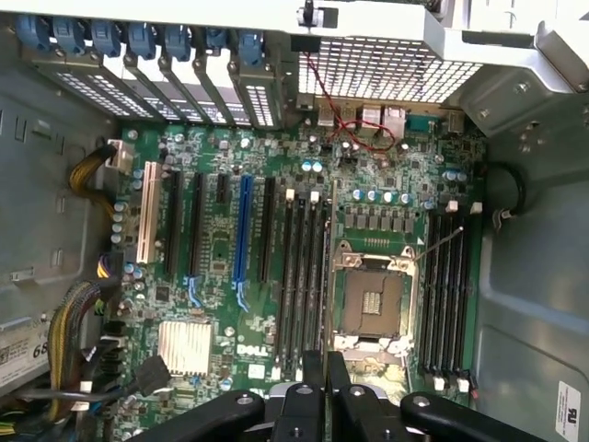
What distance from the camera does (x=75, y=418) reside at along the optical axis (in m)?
0.27

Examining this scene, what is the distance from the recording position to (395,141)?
0.30m

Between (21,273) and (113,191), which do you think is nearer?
(21,273)

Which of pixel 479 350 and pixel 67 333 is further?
pixel 479 350

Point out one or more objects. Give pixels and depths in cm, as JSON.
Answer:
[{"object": "CPU socket", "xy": [372, 304], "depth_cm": 31.4}]

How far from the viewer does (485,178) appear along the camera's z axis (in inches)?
12.35

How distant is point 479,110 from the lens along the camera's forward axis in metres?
0.25

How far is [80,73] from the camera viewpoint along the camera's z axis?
22.2 centimetres

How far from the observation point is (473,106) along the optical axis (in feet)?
0.83

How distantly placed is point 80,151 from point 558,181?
33.6cm

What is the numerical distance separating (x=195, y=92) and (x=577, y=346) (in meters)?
0.28

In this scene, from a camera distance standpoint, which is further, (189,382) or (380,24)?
(189,382)

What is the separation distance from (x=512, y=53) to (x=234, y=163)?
216 mm

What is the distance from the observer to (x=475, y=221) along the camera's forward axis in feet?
1.03

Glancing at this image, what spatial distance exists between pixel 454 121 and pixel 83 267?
0.32 metres

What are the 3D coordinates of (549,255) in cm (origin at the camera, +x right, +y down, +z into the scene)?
(16.4, 1.9, 22.9)

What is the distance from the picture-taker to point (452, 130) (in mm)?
293

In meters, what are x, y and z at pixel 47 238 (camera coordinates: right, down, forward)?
(-0.170, 0.009, 0.247)
